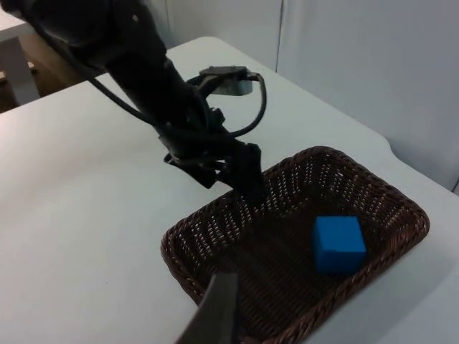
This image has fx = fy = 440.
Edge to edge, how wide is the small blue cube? roughly 6.2 centimetres
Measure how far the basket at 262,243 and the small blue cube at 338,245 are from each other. roughly 10.8 centimetres
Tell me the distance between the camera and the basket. roughly 57.5 centimetres
